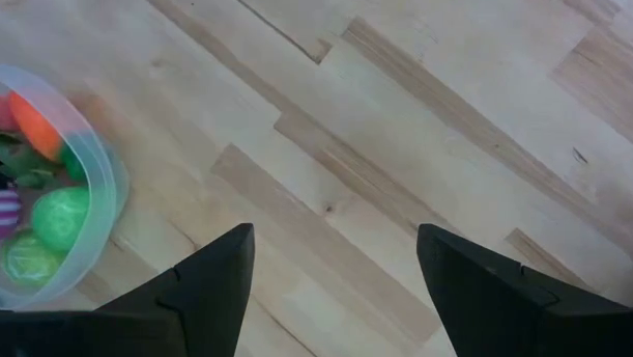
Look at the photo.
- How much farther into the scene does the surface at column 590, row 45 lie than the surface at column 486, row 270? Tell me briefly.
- 5.8 inches.
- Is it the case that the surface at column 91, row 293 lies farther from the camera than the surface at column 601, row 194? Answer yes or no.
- yes
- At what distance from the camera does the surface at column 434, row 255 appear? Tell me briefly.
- Looks like 3.8 inches.
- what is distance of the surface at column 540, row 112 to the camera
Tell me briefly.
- 9.0 inches.
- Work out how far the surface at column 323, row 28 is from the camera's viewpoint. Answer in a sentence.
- Its depth is about 9.7 inches.
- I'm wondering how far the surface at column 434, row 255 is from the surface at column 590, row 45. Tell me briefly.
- About 8.7 inches apart.
